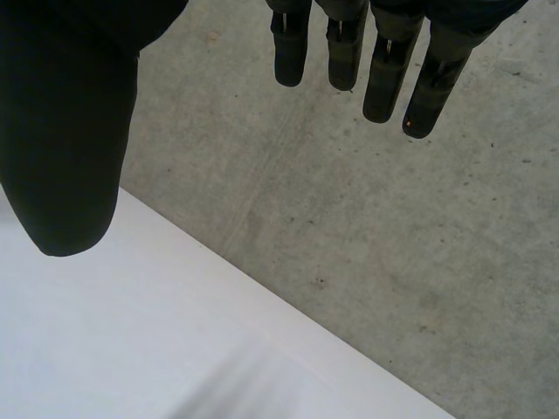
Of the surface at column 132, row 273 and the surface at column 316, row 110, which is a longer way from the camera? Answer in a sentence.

My answer is the surface at column 316, row 110.

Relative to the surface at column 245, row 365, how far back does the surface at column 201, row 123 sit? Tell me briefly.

Something like 312 mm.

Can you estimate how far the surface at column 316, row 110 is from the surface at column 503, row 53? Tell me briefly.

Close to 327 mm.

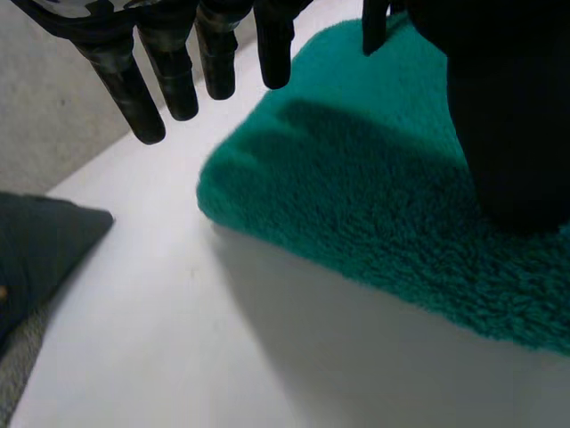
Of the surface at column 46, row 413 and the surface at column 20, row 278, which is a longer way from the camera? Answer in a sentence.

My answer is the surface at column 20, row 278.

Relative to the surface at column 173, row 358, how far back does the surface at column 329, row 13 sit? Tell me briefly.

Something like 339 mm.

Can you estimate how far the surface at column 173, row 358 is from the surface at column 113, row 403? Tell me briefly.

Close to 34 mm.

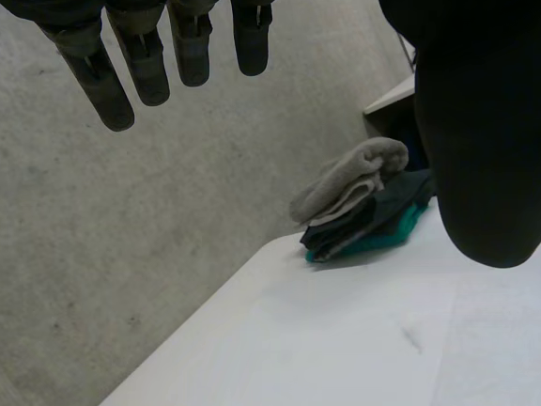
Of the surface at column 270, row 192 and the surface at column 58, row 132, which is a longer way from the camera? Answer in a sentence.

My answer is the surface at column 270, row 192.

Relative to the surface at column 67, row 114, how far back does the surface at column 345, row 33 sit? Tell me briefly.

Something like 1129 mm.

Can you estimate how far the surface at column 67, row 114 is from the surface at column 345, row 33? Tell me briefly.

Close to 1512 mm.

